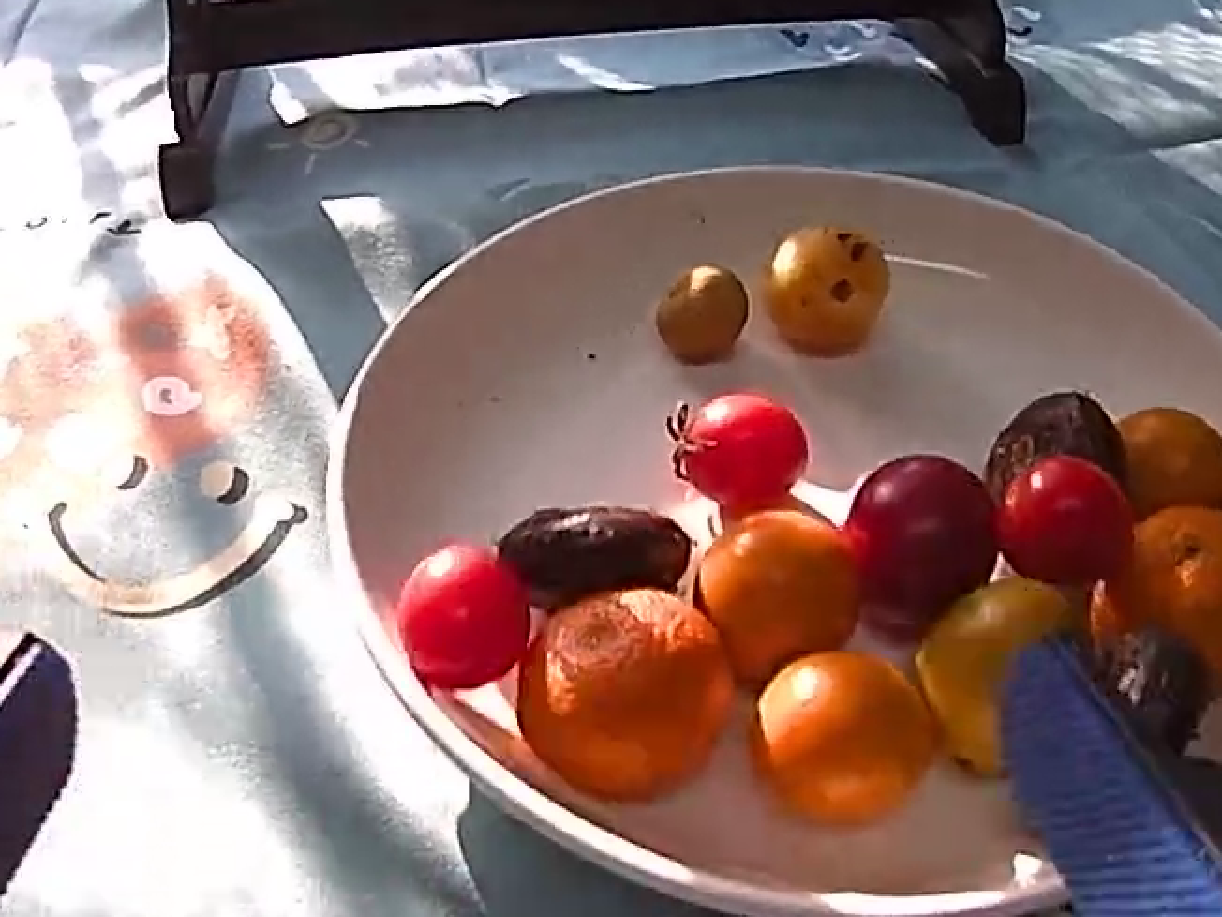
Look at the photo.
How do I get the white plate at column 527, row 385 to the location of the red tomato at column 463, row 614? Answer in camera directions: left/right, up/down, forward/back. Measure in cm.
1 left, 4 down and 10 back
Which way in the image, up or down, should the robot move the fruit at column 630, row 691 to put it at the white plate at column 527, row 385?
up
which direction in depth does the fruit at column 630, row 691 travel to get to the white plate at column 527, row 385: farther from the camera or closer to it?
farther
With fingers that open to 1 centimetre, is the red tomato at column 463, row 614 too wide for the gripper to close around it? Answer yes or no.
yes
